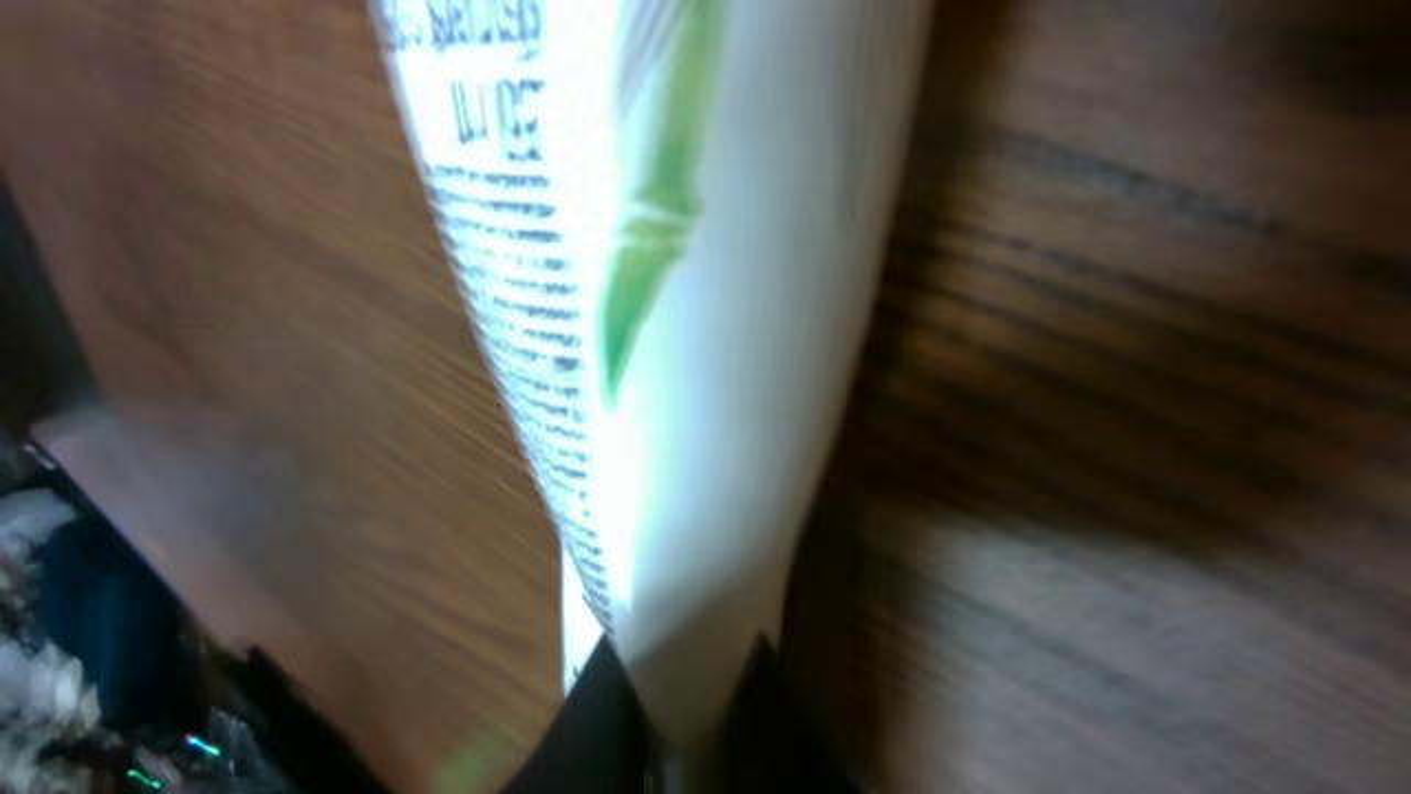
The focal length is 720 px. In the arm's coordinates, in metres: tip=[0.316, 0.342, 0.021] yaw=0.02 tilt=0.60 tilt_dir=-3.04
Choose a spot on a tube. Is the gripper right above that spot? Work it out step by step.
Tube: pixel (658, 140)
Where the gripper would land: (805, 535)
Offset right in the image ≈ -0.006 m
Offset up in the image ≈ 0.065 m
Image right, in the arm's axes = (cos(yaw), sin(yaw)) = (cos(0.02), sin(0.02)) = (1.000, 0.020)
Image up, in the arm's axes = (-sin(yaw), cos(yaw)) = (-0.020, 1.000)
Move = offset right × image right + offset up × image up = -0.006 × (1.000, 0.020) + 0.065 × (-0.020, 1.000) = (-0.007, 0.065) m
New position = tip + move = (0.316, 0.342) + (-0.007, 0.065) = (0.309, 0.407) m
Distance to move = √((-0.007)² + 0.065²) = 0.065 m
Lined up (within 0.02 m)? 0.065 ≥ 0.02, so no
